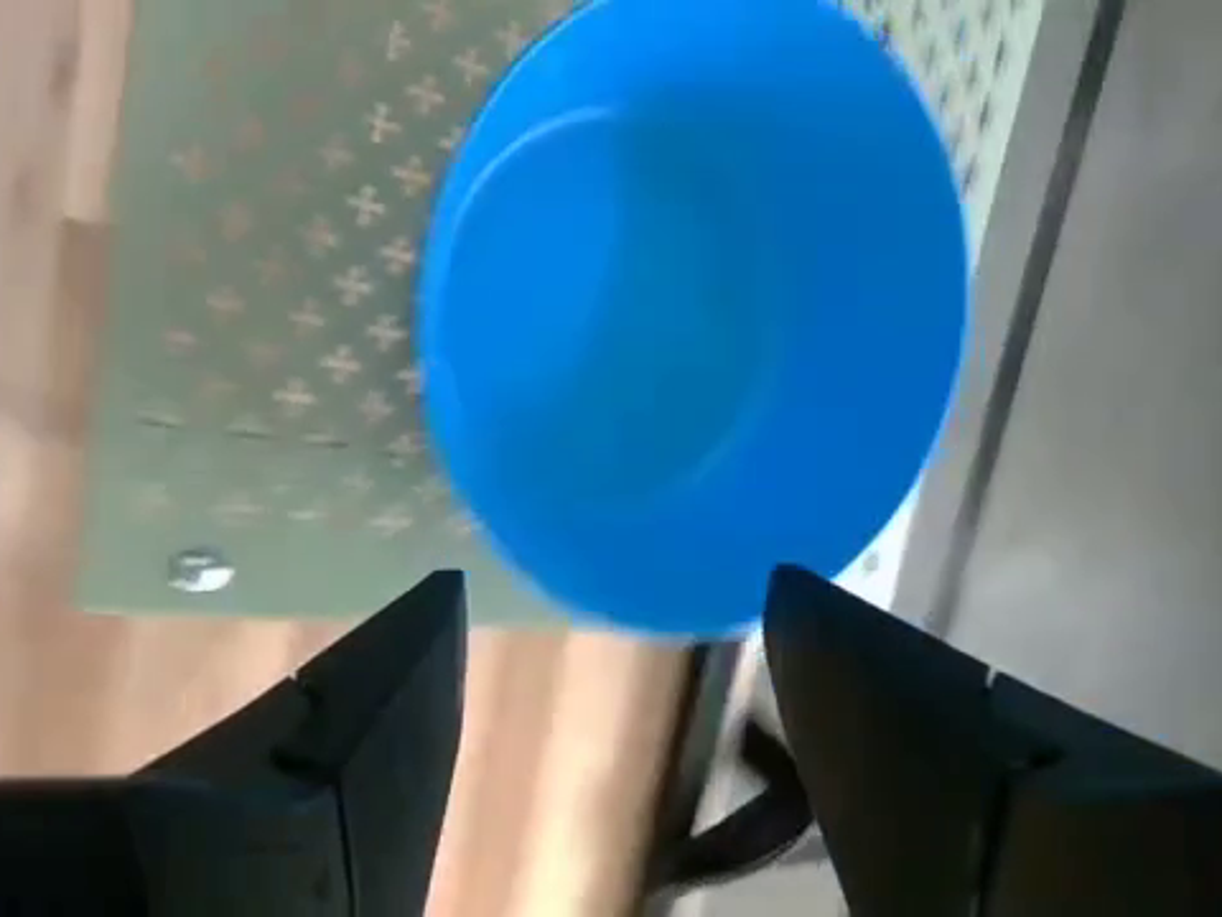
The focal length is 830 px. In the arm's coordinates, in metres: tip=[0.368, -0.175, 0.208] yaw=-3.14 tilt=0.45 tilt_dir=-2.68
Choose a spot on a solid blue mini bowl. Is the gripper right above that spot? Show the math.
Solid blue mini bowl: pixel (698, 334)
Going straight down, the gripper lands at: (513, 530)
Gap right in the image ~ 0.062 m
Gap up in the image ~ 0.033 m
Image right, in the arm's axes = (cos(yaw), sin(yaw)) = (cos(-3.14), sin(-3.14)) = (-1.000, -0.002)
Image up, in the arm's axes = (-sin(yaw), cos(yaw)) = (0.002, -1.000)
Move = gap right * image right + gap up * image up = 0.062 * (-1.000, -0.002) + 0.033 * (0.002, -1.000) = (-0.062, -0.033) m
Goal = tip + move = (0.368, -0.175) + (-0.062, -0.033) = (0.306, -0.208) m
Distance to move = sqrt((-0.062)**2 + (-0.033)**2) = 0.070 m
Lined up (within 0.02 m)? 0.070 >= 0.02, so no
